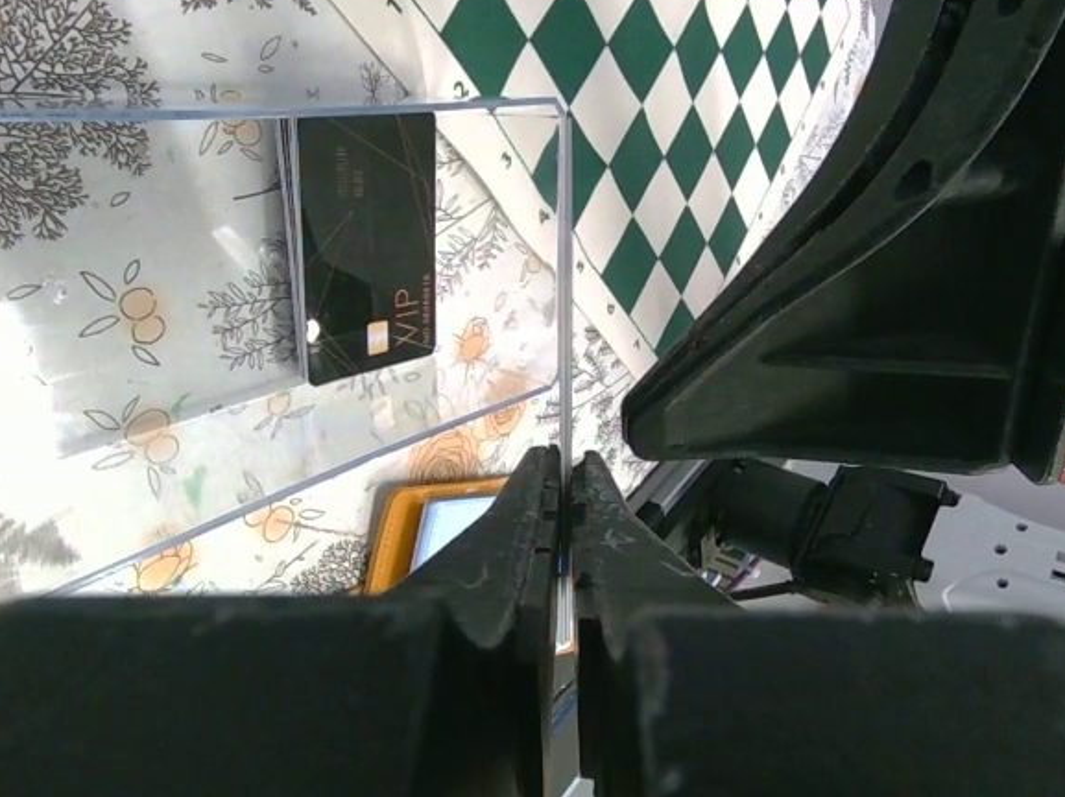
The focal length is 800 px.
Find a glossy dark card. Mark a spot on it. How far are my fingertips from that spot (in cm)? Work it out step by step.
Where the fingertips would meet: pixel (562, 464), depth ≈ 14.9 cm
Glossy dark card: pixel (366, 154), depth ≈ 24.7 cm
Ahead = object depth − fingertip depth = 24.7 − 14.9 = 9.8 cm
Right of the fingertips ≈ -6.3 cm
Down from the fingertips ≈ -8.4 cm
Straight-line distance = √(ahead² + right² + down²) = √(9.8² + (-6.3)² + (-8.4)²) = 14.4 cm
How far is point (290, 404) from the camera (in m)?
0.264
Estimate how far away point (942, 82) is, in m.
0.147
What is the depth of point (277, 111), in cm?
23.6
